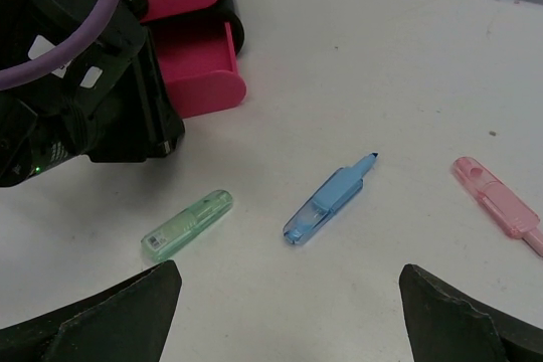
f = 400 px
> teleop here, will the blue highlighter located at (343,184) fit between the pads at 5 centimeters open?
Yes
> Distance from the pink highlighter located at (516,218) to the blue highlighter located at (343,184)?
My estimate is 13.9 centimeters.
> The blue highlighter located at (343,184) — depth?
The depth is 33.6 centimeters.
